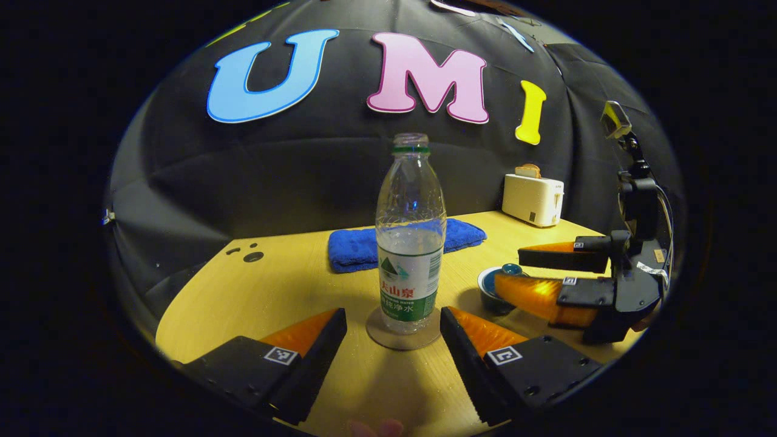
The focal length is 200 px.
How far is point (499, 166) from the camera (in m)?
0.50
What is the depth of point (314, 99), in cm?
27.4
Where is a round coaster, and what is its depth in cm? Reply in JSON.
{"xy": [408, 342], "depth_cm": 16.1}
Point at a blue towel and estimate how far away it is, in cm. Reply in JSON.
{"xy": [352, 243], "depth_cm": 34.0}
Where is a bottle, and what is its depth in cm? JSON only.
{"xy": [411, 204], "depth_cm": 12.3}
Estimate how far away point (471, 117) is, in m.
0.39
